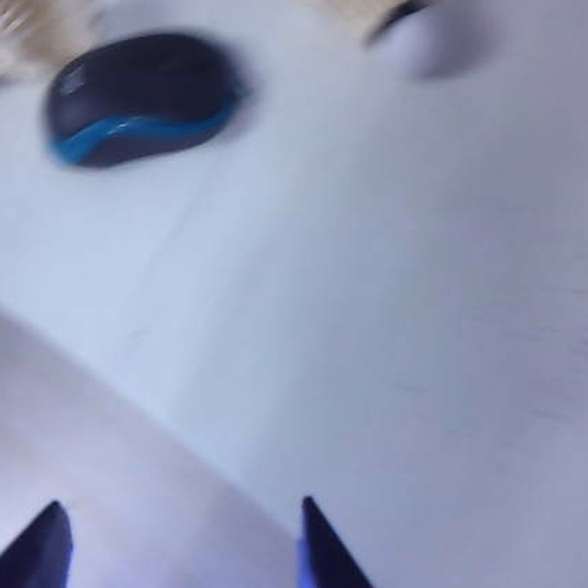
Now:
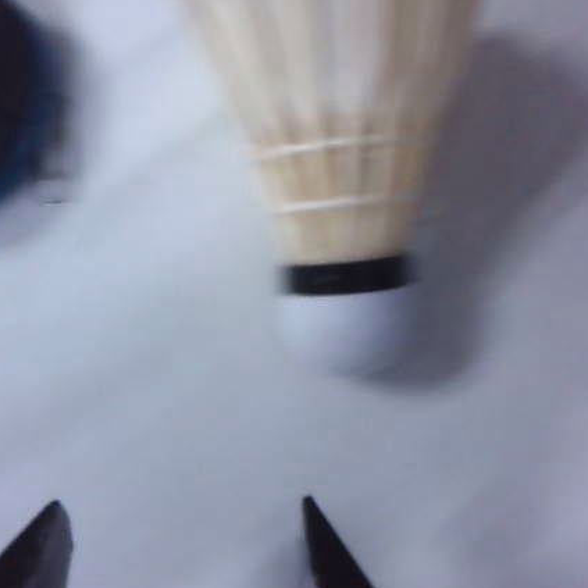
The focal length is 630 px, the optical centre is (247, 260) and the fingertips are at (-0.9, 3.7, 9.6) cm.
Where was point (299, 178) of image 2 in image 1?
out of view
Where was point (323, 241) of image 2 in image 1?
[373, 10]
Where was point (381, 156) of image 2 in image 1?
out of view
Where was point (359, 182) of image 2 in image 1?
out of view
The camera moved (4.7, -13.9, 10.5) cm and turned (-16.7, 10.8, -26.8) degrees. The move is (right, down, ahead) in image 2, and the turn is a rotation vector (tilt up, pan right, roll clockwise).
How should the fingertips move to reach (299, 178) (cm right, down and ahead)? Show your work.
Match in image 1: out of view, so can't triangulate
Depth by eye: about 11.9 cm
Right of the camera = (x - centre x) * depth / focal length = (299 - 247) * 11.9 / 630 = 1.0 cm
Down from the camera = (y - centre y) * depth / focal length = (178 - 260) * 11.9 / 630 = -1.5 cm
Offset = (right, down, depth) - fingertips = (1.0, -1.5, 11.9) - (-0.9, 3.7, 9.6) = (1.9, -5.2, 2.3) cm
Would closing now pinch that exact spot? no
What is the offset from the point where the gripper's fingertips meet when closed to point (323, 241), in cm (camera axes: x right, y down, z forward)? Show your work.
Match in image 1: (373, 10)
Lens distortion: small
Corrected for the turn = (373, 10) rotated by (16.7, -10.8, 26.8) degrees = (422, -142)
Shift in y = -142 - 241 = -383 px
Pixels from centre = -142 - 260 = -402 px
Depth = (focal length * move down - pixels from centre * move ahead) / shift = (630 * (-13.9) - (-402) * 10.5) / (-383) = (-8757 - (-4221)) / (-383) = -4536 / (-383) = 11.8 cm
Right of the camera = (x - centre x) * depth / focal length = (323 - 247) * 11.8 / 630 = 1.4 cm
Down from the camera = (y - centre y) * depth / focal length = (241 - 260) * 11.8 / 630 = -0.4 cm
Offset = (right, down, depth) - fingertips = (1.4, -0.4, 11.8) - (-0.9, 3.7, 9.6) = (2.3, -4.1, 2.2) cm
Would closing now pinch that exact spot? no
